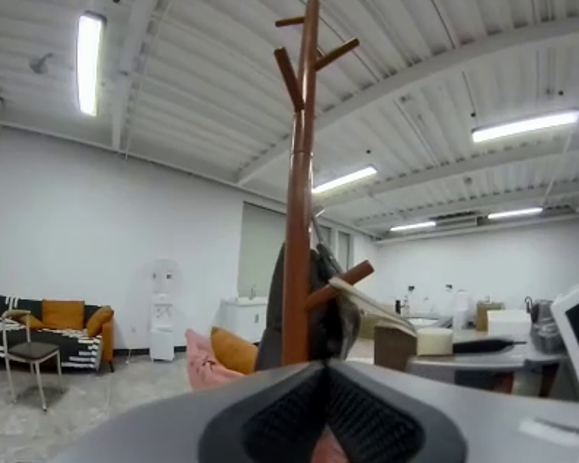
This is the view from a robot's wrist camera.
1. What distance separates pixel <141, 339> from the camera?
245 centimetres
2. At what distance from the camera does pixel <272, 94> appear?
205 centimetres
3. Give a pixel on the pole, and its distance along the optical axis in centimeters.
<301, 208>, 27 centimetres
